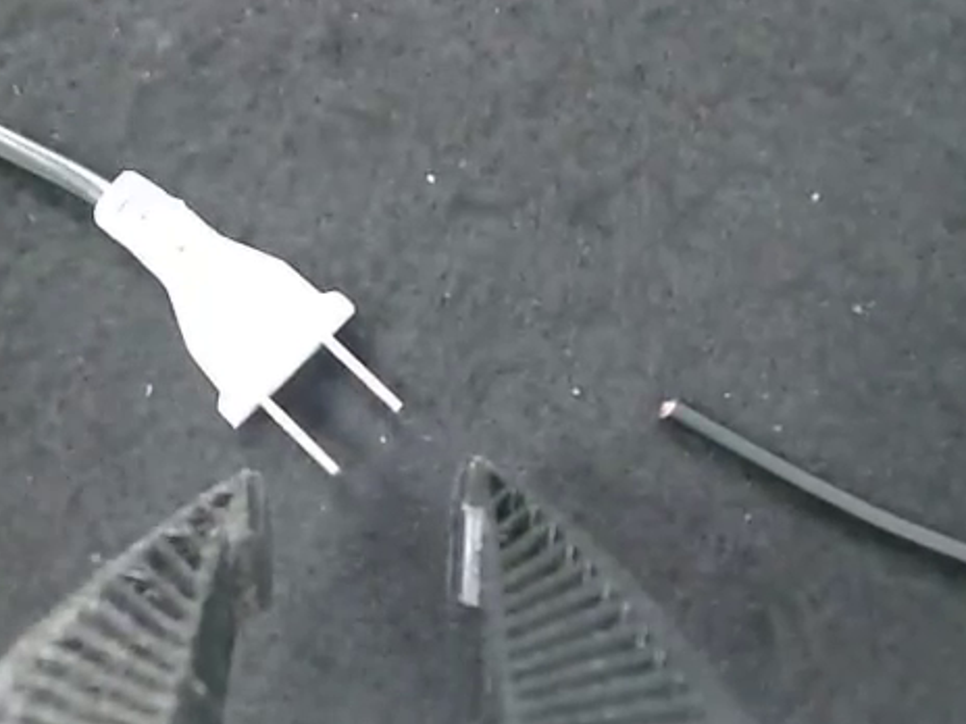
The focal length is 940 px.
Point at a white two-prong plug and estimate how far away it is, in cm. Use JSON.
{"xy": [252, 319], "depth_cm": 13.6}
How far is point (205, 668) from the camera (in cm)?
10.0
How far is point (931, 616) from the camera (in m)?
0.139
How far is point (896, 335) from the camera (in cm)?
14.3
